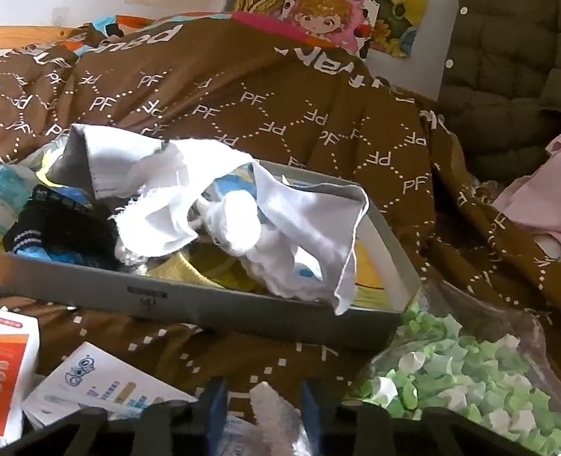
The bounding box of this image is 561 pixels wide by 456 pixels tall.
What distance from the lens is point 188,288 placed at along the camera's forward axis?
0.208 m

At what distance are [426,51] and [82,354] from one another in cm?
111.7

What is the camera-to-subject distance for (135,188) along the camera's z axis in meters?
0.206

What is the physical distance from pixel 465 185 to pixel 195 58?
470 millimetres

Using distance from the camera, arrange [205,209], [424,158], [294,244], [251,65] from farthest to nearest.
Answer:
[251,65] → [424,158] → [294,244] → [205,209]

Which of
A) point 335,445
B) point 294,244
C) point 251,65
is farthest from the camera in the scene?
point 251,65

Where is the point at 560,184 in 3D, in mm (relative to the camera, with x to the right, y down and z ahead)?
(331, -67, 371)

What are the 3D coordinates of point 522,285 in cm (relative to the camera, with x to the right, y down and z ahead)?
(22.0, 4.3, 29.9)

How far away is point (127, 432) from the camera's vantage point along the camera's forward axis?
0.073 meters

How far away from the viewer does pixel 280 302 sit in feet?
0.697

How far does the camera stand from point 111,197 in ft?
0.682

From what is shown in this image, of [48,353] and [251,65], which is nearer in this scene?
[48,353]

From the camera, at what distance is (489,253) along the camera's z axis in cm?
37.1

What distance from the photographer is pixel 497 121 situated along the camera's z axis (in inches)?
23.75

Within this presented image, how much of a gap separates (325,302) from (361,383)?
6.5 centimetres

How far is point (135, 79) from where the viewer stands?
529 mm

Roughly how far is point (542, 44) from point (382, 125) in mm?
392

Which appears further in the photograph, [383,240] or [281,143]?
[281,143]

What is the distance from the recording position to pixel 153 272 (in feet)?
0.693

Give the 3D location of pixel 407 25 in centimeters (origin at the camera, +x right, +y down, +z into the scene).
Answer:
(35.8, -58.6, 95.3)

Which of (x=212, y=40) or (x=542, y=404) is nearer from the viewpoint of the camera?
(x=542, y=404)

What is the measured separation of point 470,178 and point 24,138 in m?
0.710

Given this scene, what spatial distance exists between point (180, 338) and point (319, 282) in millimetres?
86
